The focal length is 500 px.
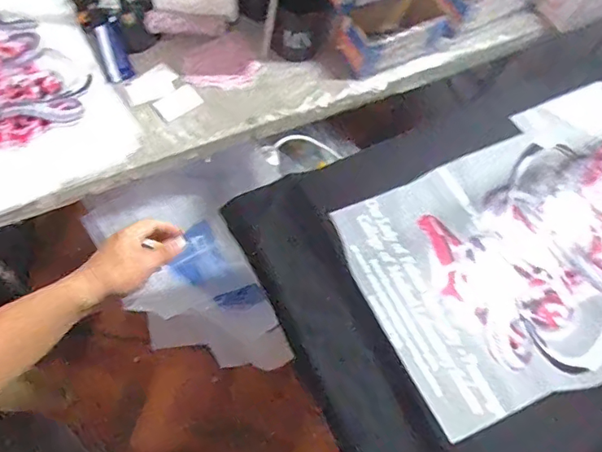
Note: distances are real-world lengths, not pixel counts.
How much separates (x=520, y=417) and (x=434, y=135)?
678 mm

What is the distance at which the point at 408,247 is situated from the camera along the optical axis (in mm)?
611

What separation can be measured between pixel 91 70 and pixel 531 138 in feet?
2.295

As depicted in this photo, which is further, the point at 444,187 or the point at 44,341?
the point at 444,187

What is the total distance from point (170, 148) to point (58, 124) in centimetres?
20.5

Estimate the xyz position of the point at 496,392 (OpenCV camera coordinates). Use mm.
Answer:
(208, 178, 540)

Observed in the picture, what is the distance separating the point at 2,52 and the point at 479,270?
35.07 inches

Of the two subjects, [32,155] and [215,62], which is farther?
[215,62]

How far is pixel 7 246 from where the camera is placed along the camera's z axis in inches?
37.54

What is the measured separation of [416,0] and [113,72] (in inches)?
21.49

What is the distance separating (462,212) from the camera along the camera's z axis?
636mm

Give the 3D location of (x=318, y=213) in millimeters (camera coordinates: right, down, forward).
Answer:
(21, -15, 625)

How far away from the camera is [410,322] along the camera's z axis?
1.845ft

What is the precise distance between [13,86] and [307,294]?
2.137ft

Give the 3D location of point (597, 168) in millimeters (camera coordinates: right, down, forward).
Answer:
(390, -75, 692)

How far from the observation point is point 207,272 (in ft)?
3.150

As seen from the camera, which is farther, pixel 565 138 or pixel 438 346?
pixel 565 138

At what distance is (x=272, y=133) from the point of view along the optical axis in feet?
2.887

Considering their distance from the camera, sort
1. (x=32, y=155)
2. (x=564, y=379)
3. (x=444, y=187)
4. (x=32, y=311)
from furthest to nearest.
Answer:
1. (x=32, y=155)
2. (x=444, y=187)
3. (x=564, y=379)
4. (x=32, y=311)

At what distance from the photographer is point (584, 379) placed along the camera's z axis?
55.4cm

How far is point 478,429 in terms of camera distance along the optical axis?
52.0 cm

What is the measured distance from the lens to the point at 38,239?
38.43 inches

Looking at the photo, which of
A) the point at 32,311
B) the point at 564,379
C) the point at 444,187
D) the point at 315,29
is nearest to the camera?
the point at 32,311
